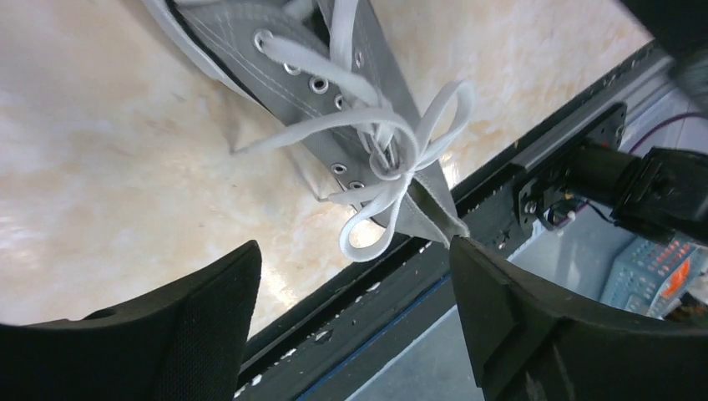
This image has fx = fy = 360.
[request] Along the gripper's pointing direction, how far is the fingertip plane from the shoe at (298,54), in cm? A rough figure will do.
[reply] around 6 centimeters
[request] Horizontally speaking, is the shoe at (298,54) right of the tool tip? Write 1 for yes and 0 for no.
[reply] 0
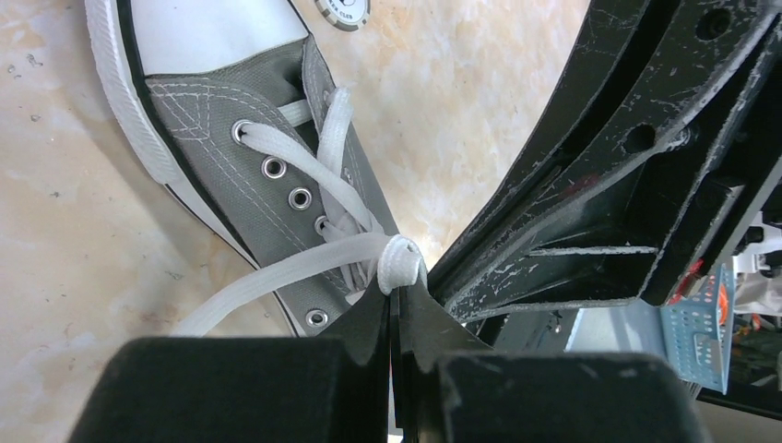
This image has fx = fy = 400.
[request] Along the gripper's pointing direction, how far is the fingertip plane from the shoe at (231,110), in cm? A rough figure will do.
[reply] around 4 centimeters
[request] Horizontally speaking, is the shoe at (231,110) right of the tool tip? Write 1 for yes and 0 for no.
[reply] 0
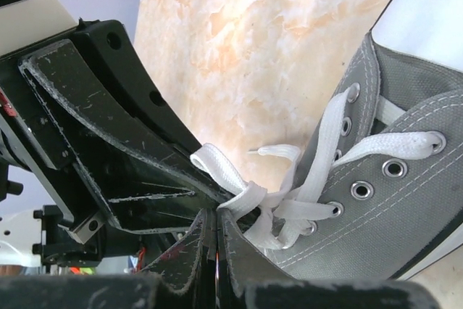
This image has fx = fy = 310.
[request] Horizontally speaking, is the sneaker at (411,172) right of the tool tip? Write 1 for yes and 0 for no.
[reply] 1
